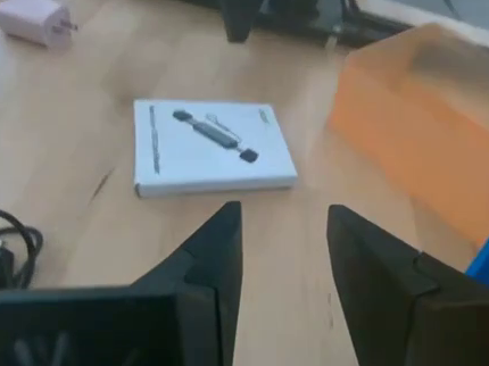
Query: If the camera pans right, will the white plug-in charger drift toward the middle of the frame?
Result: no
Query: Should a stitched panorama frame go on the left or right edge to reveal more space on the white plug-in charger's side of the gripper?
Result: left
